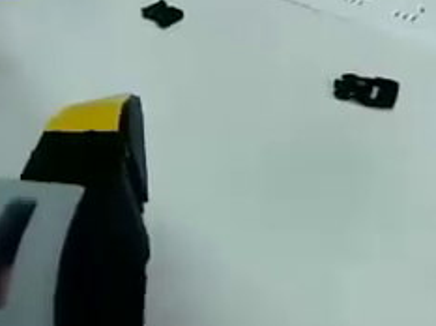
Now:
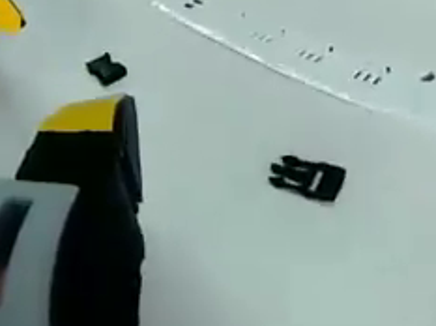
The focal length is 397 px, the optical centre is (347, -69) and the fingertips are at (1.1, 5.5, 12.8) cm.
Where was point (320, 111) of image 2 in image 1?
[369, 42]
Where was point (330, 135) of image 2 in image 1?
[379, 59]
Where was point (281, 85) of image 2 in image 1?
[330, 23]
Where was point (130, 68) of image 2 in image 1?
[185, 12]
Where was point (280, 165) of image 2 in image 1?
[341, 81]
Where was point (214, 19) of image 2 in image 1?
out of view
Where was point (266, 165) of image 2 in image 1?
[329, 82]
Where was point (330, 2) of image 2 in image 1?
out of view
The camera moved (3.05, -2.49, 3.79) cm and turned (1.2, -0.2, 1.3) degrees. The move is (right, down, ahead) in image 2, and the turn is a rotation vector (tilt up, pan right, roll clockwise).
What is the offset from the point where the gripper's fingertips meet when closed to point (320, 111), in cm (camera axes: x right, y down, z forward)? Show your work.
In image 1: (369, 42)
Lens distortion: too large to triangulate
Depth ≈ 20.0 cm
Right of the camera ≈ -1.4 cm
Down from the camera ≈ 9.8 cm
Offset = (right, down, depth) − fingertips = (-1.4, 9.8, 20.0) − (1.1, 5.5, 12.8) = (-2.5, 4.3, 7.2) cm
If I closed now, would that point be between the fingertips? no
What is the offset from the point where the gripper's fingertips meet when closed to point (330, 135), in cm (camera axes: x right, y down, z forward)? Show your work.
In image 1: (379, 59)
Lens distortion: too large to triangulate
Depth ≈ 18.1 cm
Right of the camera ≈ -0.9 cm
Down from the camera ≈ 10.3 cm
Offset = (right, down, depth) − fingertips = (-0.9, 10.3, 18.1) − (1.1, 5.5, 12.8) = (-2.0, 4.8, 5.3) cm
If I closed now, would that point be between the fingertips? no
